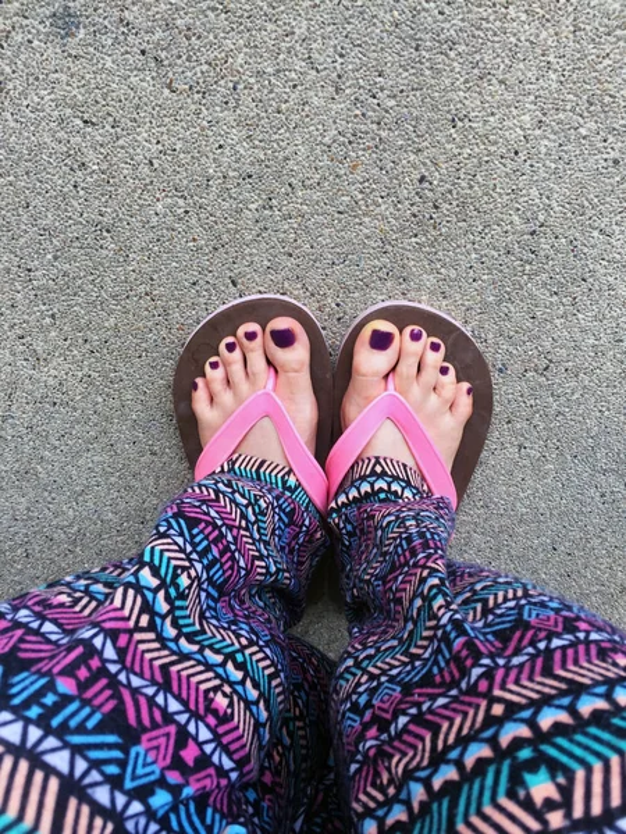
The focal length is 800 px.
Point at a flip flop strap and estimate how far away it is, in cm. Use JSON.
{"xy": [284, 432], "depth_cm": 53.1}
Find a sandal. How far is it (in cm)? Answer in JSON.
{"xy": [260, 398], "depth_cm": 53.3}
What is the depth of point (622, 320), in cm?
49.8
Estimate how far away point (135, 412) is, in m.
0.526
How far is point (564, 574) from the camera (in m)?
0.552
